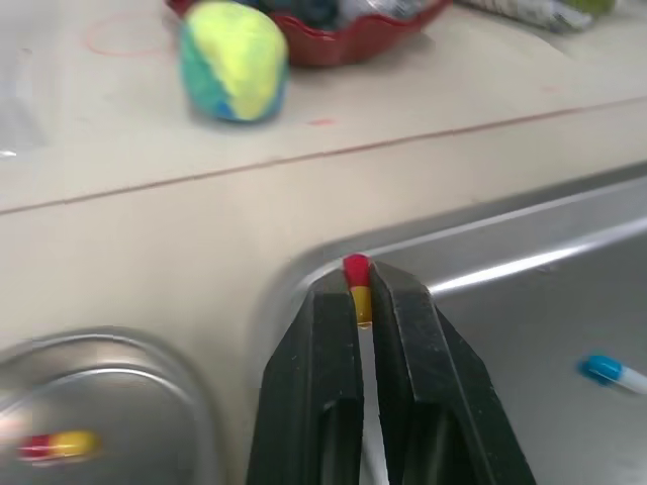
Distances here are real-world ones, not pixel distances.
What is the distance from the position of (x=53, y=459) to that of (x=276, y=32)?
9.01 inches

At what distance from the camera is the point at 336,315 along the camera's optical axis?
0.073m

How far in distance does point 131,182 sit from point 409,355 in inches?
8.04

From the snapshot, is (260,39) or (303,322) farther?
(260,39)

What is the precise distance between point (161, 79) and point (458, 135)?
0.220 meters

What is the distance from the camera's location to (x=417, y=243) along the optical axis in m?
0.177

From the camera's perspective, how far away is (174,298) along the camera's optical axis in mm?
168

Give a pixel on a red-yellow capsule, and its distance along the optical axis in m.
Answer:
(354, 272), 0.100 m

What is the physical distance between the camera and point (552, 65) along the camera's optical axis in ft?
1.093

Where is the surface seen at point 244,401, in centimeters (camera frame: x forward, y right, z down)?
(13.7, -2.8, 5.3)

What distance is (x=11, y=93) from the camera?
9.45 inches

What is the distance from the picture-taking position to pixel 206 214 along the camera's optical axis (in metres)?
0.205

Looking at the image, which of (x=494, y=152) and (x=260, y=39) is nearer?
(x=260, y=39)

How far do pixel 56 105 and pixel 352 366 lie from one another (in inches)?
11.93

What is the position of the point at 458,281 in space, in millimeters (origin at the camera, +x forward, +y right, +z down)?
(185, 62, 16)

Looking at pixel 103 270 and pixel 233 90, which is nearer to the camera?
pixel 103 270

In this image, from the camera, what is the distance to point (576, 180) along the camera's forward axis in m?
0.202

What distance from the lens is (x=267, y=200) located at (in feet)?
0.700
